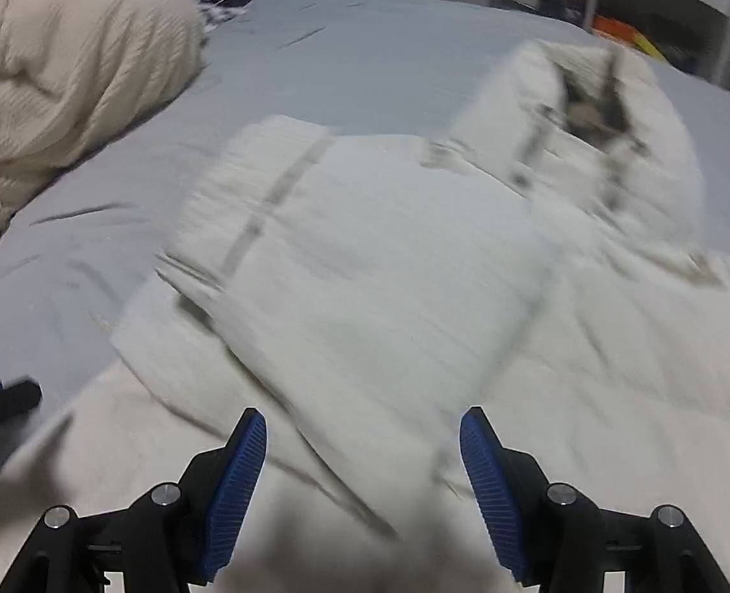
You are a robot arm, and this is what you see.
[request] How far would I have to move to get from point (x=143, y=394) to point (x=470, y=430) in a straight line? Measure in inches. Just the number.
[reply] 7.9
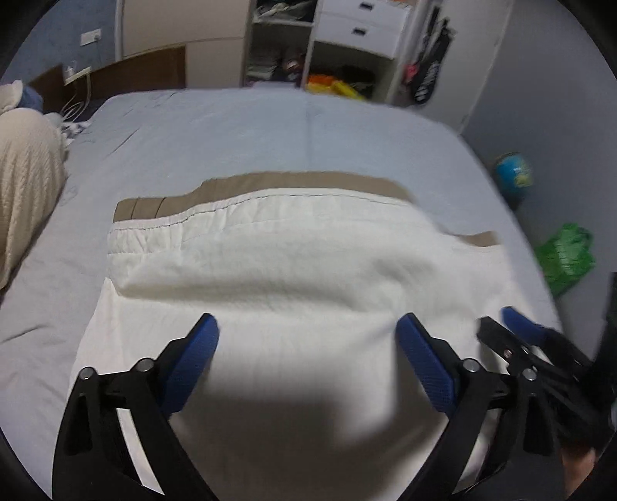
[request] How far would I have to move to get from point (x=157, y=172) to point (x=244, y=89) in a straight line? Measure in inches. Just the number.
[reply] 20.9
